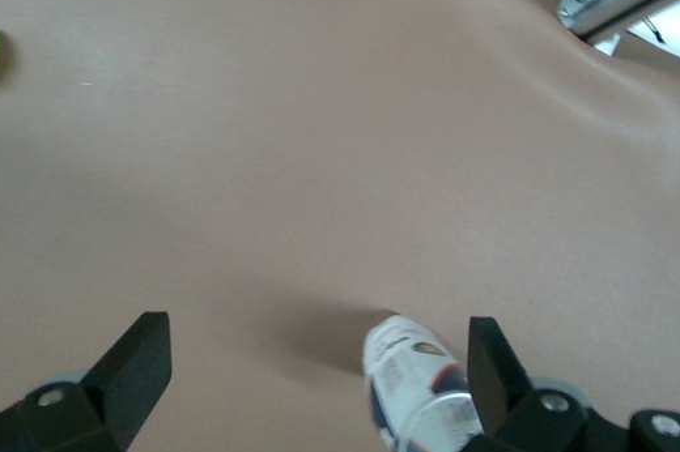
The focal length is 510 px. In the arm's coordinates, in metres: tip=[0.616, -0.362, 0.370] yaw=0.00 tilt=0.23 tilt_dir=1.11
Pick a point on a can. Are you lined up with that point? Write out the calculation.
Can: at (424, 416)
Going straight down, the gripper lands at: (307, 253)
Gap right in the image ~ 0.073 m
Gap up in the image ~ -0.090 m
Image right, in the arm's axes = (cos(yaw), sin(yaw)) = (cos(0.00), sin(0.00)) = (1.000, 0.000)
Image up, in the arm's axes = (-sin(yaw), cos(yaw)) = (0.000, 1.000)
Move = gap right * image right + gap up * image up = 0.073 * (1.000, 0.000) + (-0.090) * (0.000, 1.000) = (0.073, -0.090) m
Goal = tip + move = (0.616, -0.362) + (0.073, -0.090) = (0.689, -0.452) m
Distance to move = sqrt(0.073**2 + (-0.090)**2) = 0.116 m
Lined up (within 0.02 m)? 0.116 >= 0.02, so no
